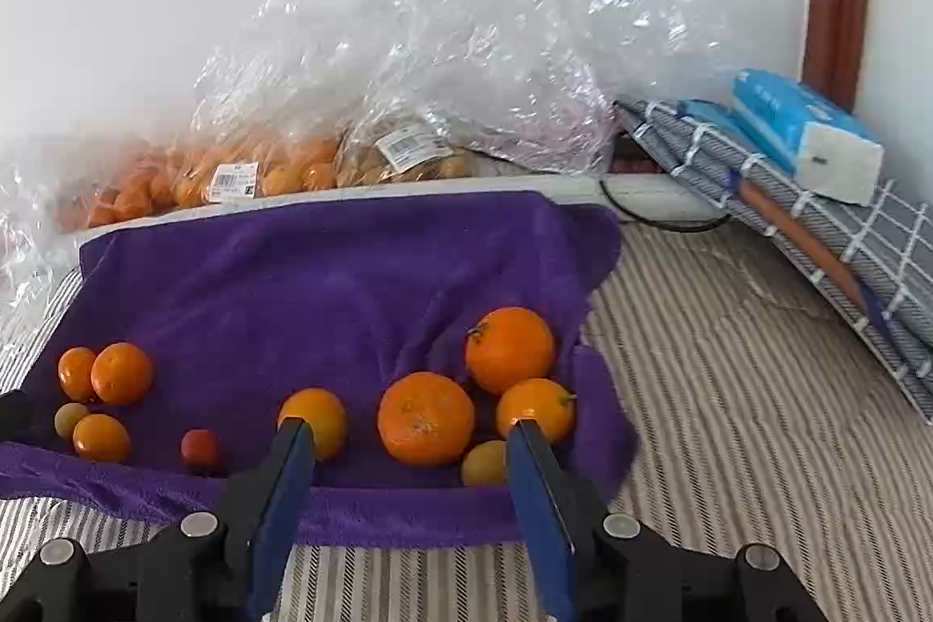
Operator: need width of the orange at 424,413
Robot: Approx. 41 millimetres.
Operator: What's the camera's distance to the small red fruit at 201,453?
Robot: Approx. 219 millimetres.
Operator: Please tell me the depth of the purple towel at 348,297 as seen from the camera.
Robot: Approx. 299 millimetres.
